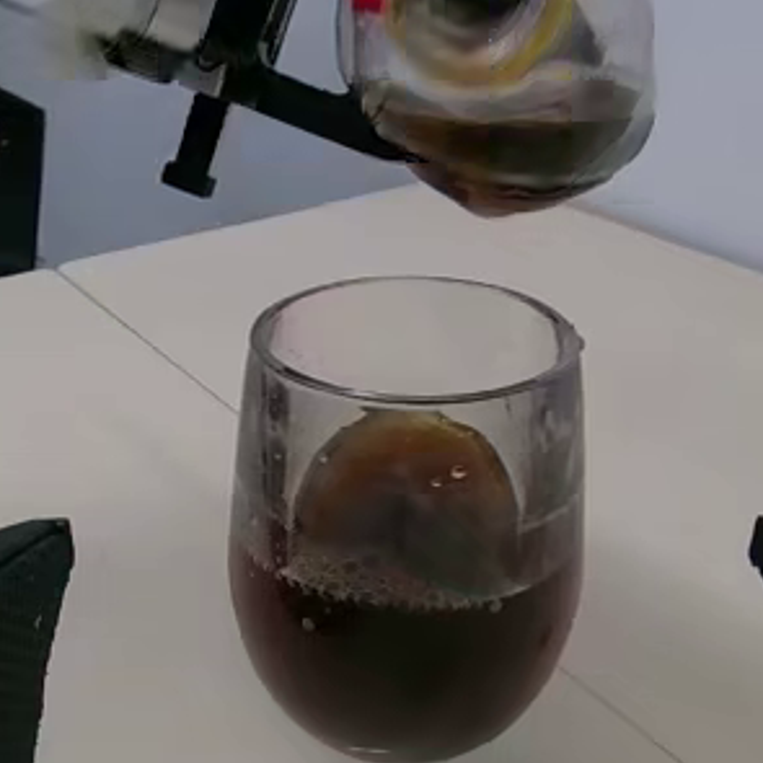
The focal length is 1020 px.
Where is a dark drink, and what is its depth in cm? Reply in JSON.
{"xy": [402, 647], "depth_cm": 18.6}
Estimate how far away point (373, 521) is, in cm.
18.1
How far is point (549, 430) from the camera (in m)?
0.184
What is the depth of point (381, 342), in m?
0.208
